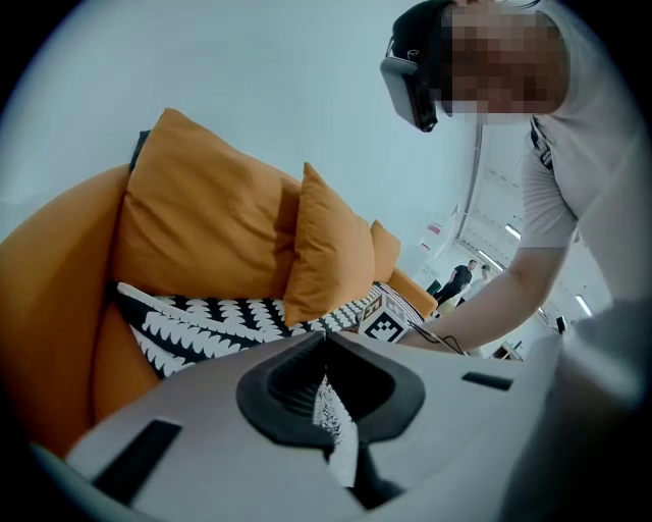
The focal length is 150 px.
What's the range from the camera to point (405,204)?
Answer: 124.6 cm.
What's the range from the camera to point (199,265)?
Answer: 25.1 cm.
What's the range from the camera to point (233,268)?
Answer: 31.2 cm.
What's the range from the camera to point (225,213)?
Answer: 28.2 cm.
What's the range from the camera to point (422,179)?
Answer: 119.3 cm.
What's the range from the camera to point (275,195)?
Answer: 36.9 cm.
